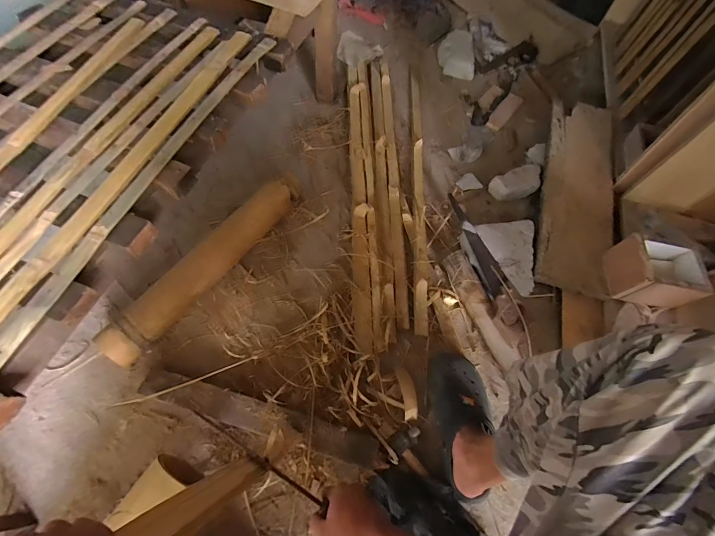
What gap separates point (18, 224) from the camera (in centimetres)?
56.2

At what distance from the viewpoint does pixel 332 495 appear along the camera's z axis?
0.468 meters

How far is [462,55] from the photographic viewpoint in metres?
1.235

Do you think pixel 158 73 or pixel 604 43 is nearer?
pixel 158 73

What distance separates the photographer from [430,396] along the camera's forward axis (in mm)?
772

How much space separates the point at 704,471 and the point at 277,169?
1.028 m

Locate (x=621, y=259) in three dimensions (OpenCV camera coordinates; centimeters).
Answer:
(61.0, -2.0, 81.2)

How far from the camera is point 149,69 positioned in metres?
0.739

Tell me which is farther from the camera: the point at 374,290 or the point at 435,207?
the point at 435,207

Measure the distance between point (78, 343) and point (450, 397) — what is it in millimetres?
840

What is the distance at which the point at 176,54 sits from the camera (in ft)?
2.507

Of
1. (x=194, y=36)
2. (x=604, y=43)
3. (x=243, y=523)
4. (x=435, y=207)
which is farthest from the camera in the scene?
(x=604, y=43)

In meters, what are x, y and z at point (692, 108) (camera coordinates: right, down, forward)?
(0.741, -0.355, 0.777)

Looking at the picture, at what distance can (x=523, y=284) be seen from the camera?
0.858m

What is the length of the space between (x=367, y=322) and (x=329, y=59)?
0.817 metres

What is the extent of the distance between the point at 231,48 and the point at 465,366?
2.830 ft

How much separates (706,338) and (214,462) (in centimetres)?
78.1

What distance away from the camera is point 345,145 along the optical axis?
3.674 feet

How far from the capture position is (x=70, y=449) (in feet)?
2.332

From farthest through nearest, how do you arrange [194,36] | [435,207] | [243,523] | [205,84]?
[435,207], [194,36], [205,84], [243,523]

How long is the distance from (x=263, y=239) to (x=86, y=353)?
0.474 m

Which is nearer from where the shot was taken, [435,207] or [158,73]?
[158,73]

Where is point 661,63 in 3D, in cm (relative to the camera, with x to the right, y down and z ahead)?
(86.2, -58.0, 99.5)
